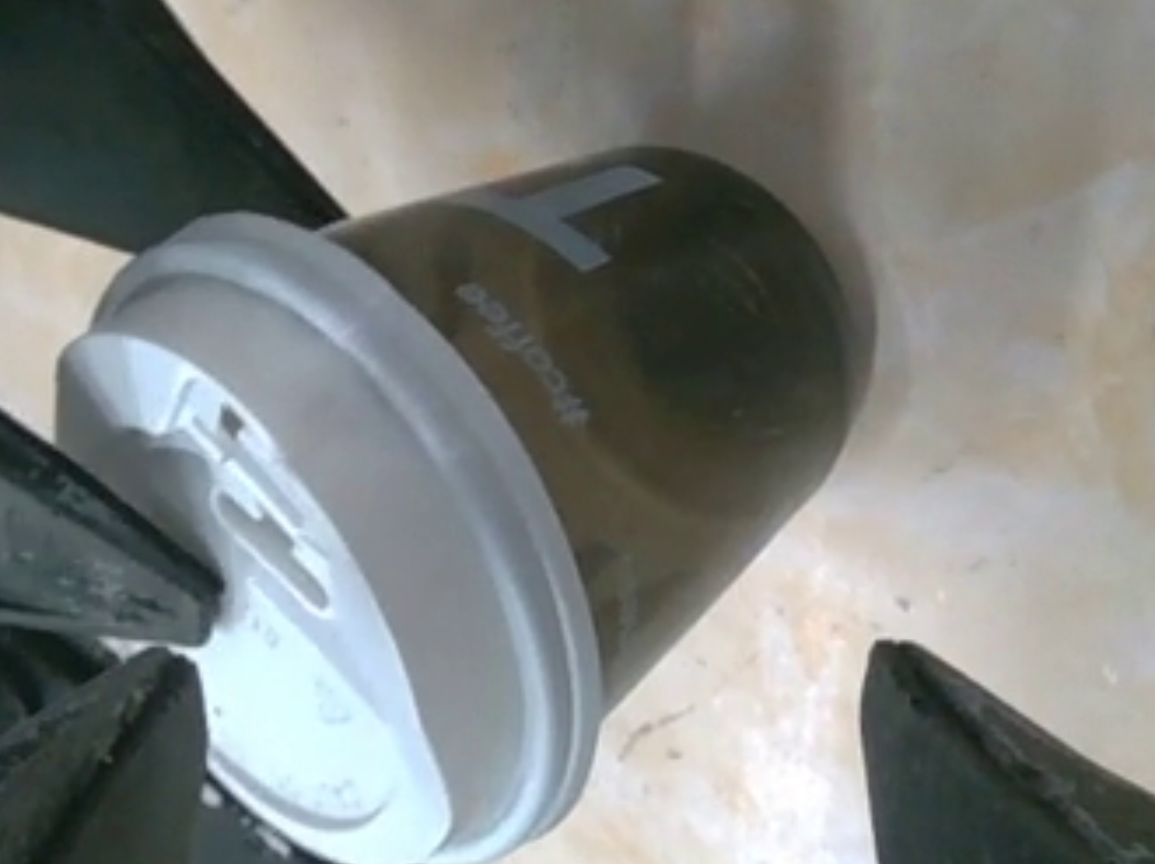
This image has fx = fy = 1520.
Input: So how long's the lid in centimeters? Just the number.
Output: 8.3
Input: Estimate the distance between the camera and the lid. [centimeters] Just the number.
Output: 16.4
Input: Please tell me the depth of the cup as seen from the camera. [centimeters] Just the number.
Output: 16.6
